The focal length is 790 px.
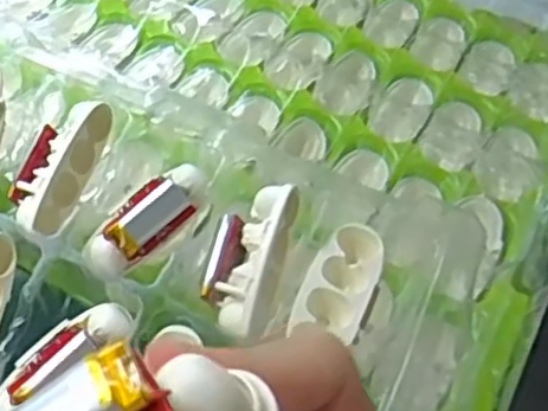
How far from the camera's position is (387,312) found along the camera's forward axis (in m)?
0.369

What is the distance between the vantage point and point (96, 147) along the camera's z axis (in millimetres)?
332

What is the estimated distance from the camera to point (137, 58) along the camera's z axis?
450 millimetres

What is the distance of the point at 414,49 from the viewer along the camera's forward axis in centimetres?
52.7

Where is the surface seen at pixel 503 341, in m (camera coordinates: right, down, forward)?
(0.092, 0.055, 0.370)

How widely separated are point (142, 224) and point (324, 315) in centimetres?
7.6

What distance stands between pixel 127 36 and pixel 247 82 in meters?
0.077

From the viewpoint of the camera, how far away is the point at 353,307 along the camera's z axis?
1.009 ft

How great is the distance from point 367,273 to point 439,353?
0.060 meters

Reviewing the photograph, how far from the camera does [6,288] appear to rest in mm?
306

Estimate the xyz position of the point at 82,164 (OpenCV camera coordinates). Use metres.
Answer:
(-0.081, -0.017, 0.326)

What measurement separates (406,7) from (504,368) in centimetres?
27.3

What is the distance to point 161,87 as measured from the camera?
0.439 meters

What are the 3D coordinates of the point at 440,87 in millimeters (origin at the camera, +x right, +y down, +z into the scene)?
(93, -70, 488)

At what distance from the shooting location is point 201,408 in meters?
0.128

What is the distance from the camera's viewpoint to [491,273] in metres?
0.401

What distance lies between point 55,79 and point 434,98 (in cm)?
22.1

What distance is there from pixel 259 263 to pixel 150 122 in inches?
5.48
